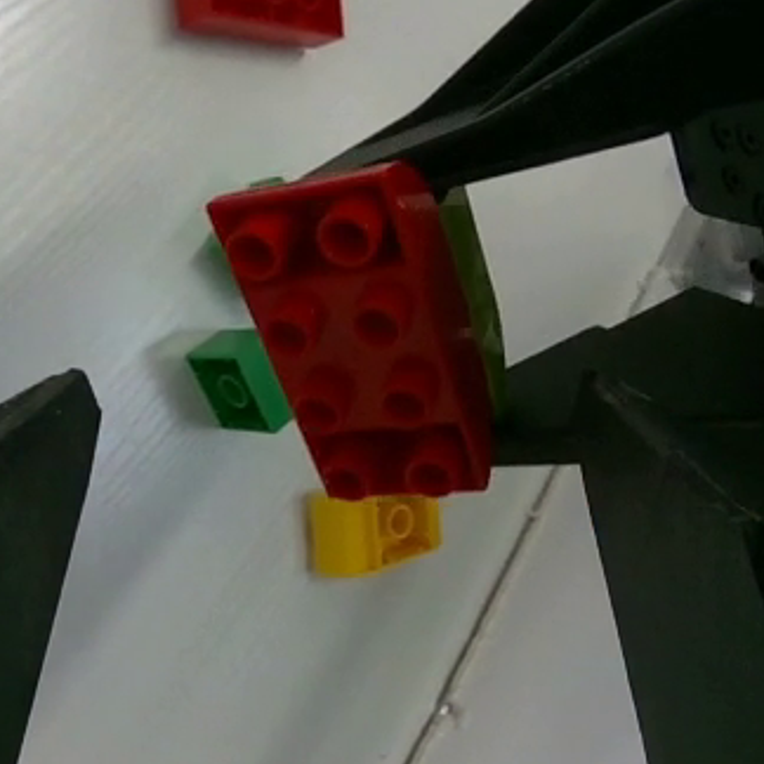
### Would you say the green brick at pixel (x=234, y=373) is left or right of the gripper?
Left.

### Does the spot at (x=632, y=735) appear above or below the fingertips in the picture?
Below.

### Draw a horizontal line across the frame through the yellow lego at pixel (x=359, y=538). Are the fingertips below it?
No.

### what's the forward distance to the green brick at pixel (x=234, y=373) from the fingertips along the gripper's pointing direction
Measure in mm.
~100 mm.

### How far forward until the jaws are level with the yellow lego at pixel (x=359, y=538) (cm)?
~7.1 cm.

